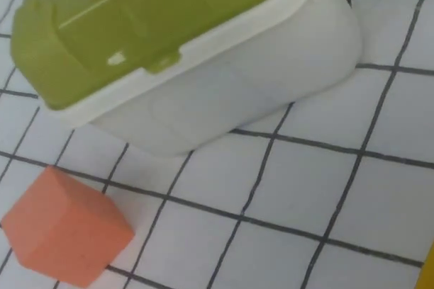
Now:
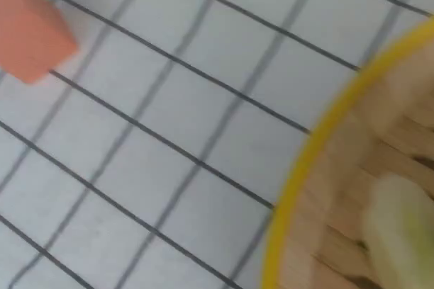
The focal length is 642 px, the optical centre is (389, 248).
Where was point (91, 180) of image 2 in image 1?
out of view
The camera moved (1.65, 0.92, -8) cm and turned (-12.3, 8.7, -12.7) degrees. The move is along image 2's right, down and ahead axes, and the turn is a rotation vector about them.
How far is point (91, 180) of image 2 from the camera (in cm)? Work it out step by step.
Match in image 1: out of view, so can't triangulate
Estimated depth: about 32.5 cm
